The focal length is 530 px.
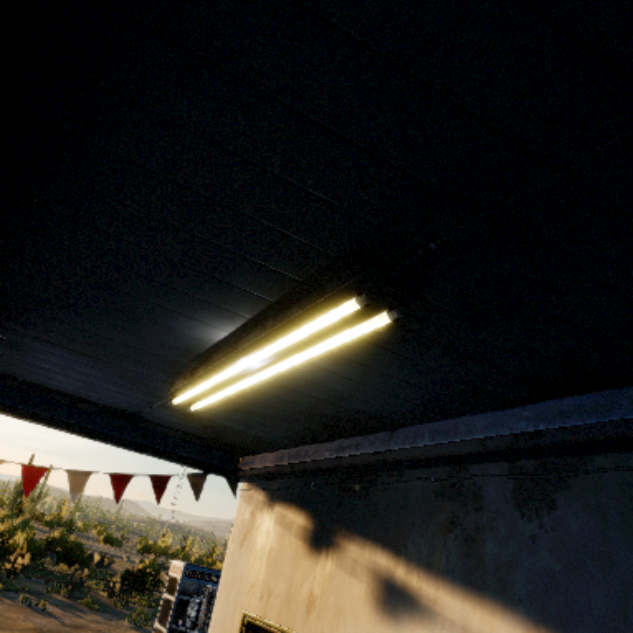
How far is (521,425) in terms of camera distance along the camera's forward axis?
367 centimetres

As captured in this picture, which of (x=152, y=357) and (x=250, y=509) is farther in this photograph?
(x=250, y=509)

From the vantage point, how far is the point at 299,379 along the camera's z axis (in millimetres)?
4101

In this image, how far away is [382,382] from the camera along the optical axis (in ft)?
12.6

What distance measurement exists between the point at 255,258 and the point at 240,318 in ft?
2.52

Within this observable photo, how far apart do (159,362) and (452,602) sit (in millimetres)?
2808

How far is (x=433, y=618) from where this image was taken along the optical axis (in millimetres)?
4024

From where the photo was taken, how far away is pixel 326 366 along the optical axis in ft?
12.3

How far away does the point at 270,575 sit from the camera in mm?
6238

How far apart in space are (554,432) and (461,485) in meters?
1.08

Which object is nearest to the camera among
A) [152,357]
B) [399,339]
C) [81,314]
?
[399,339]

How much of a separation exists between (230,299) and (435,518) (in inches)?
100

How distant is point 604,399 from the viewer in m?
3.23

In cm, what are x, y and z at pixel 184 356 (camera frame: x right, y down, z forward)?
(-104, 30, 411)

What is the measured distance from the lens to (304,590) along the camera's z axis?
5540 mm

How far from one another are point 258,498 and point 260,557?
2.62ft

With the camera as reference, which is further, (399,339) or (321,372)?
(321,372)

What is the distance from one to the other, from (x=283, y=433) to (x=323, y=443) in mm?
443

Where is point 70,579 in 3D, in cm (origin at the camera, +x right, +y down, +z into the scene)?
(-1113, 1176, 2430)

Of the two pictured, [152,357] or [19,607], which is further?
[19,607]

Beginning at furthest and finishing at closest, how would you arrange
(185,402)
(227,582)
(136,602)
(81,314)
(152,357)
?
(136,602) → (227,582) → (185,402) → (152,357) → (81,314)

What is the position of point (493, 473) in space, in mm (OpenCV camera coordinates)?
(1270, 1126, 4000)

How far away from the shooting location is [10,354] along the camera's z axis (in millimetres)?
5048
